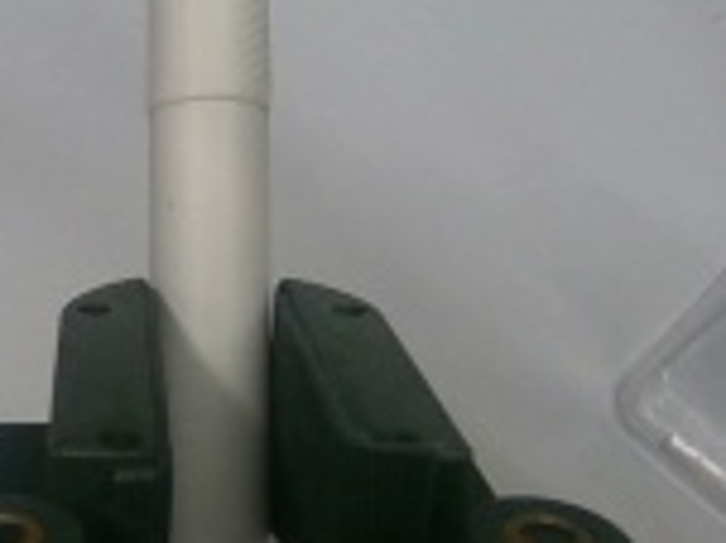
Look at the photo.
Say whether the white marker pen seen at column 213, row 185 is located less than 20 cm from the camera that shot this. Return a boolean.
true
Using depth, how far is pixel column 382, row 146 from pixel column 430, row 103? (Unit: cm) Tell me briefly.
About 1.6 cm.
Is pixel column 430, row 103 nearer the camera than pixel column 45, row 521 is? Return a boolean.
false
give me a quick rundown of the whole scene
A white, pen-like cylinder runs from the top of the frame down between two dark gripper jaws. The background is a plain pale grey surface. Part of a clear object with a rounded corner shows at the right edge.
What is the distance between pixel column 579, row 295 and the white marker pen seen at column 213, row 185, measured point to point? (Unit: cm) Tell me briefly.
Estimated: 14.6 cm.
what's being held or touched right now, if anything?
A white, pen-like cylinder
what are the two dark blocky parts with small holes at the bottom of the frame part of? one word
Gripper
